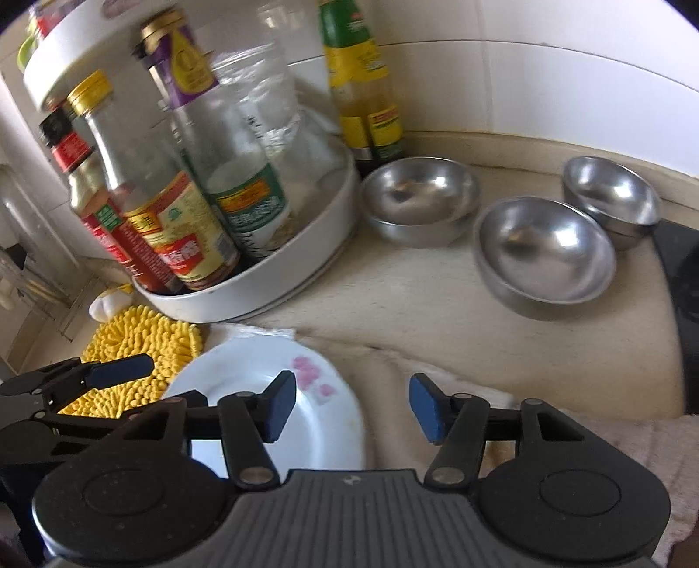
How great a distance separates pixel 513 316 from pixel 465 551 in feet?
0.770

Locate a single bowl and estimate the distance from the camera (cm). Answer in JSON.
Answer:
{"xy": [546, 248], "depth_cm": 23.3}

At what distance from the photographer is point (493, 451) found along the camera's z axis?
0.164 m

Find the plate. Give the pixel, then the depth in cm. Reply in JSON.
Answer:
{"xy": [244, 375], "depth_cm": 24.4}

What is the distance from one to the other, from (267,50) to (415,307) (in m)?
0.258

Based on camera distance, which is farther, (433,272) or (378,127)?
(378,127)

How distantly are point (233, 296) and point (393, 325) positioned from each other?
0.456 feet

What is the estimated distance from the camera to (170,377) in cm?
26.5

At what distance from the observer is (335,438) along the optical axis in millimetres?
196

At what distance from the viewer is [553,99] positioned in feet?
0.878

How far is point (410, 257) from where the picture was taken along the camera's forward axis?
1.003 ft

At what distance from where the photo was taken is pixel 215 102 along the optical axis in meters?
0.188

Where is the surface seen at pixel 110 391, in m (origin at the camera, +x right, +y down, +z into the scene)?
(-0.268, 0.099, 0.280)

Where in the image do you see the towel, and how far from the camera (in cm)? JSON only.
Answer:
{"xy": [393, 393], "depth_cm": 21.8}

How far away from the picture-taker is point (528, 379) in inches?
8.15

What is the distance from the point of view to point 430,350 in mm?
243

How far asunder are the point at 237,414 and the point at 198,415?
0.013 metres

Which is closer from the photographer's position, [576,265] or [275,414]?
[275,414]

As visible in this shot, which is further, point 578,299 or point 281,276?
point 281,276

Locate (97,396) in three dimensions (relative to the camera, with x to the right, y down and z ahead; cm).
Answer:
(-29.2, 10.7, 27.9)
